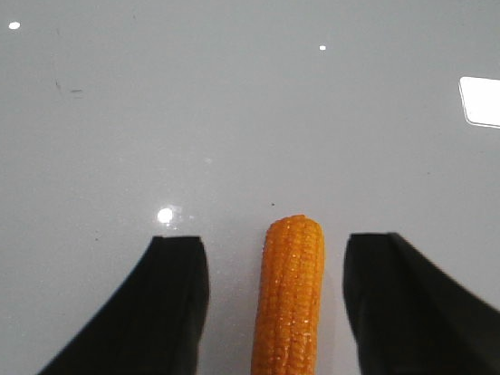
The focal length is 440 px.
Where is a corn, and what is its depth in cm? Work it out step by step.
Location: (293, 257)
Opposite edges: (260, 293), (319, 298)
Apparent size = sqrt((319 - 260)^2 + (298 - 293)^2) = 59 px
Actual size: about 3.8 cm
Distance = focal length * actual size / apparent size = 440 * 3.8 / 59 = 28.3 cm
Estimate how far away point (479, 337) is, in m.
0.07
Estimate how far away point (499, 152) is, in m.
0.42
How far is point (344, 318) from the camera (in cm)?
31.9
